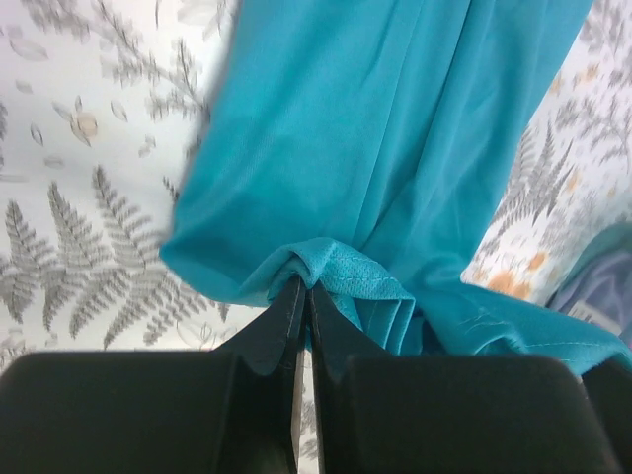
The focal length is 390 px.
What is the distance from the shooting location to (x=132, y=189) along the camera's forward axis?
0.600 feet

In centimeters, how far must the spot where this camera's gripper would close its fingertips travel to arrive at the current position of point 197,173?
8.4

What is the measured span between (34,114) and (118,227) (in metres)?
0.059

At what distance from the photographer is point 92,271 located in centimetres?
19.1

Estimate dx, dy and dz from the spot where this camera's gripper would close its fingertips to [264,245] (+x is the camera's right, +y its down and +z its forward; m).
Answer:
(-0.023, -0.015, 0.069)

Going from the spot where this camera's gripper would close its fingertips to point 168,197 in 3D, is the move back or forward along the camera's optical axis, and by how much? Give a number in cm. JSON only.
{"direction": "forward", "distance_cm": 4.3}

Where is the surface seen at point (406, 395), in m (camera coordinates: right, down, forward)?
(0.008, 0.013, 0.031)

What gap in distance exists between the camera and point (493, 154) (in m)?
0.267

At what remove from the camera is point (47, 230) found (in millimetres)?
174

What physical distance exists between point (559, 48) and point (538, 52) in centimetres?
2.2

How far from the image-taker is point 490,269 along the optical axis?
34.8 cm

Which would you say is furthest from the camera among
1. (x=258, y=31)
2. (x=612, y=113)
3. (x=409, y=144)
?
(x=612, y=113)

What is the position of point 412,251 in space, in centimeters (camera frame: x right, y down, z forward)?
(7.3, 0.7, 27.0)

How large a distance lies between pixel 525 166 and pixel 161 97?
10.85 inches

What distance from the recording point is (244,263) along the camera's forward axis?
0.701 feet

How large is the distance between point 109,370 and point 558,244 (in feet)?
1.453

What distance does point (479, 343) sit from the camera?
172 mm

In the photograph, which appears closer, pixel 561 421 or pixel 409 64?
pixel 561 421

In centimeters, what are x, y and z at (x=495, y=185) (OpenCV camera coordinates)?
(13.4, -4.0, 27.6)

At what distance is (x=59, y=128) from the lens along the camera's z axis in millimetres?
160

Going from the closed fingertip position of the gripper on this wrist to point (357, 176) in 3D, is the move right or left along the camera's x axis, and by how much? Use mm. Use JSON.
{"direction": "right", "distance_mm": 31}

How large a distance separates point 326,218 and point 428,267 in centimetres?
9.3

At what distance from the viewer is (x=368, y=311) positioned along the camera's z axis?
0.155 meters

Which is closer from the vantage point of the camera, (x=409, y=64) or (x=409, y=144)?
(x=409, y=64)

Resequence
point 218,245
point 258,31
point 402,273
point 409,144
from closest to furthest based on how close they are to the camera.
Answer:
point 258,31 < point 218,245 < point 409,144 < point 402,273

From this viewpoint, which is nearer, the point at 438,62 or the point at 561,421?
the point at 561,421

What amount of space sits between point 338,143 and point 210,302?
0.119m
